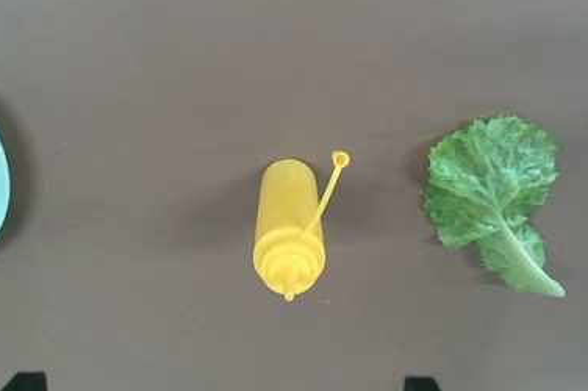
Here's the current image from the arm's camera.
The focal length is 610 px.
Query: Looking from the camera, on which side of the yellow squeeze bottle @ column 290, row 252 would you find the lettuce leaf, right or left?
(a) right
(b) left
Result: a
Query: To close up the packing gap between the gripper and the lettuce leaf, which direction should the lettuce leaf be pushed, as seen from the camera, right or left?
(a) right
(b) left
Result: b
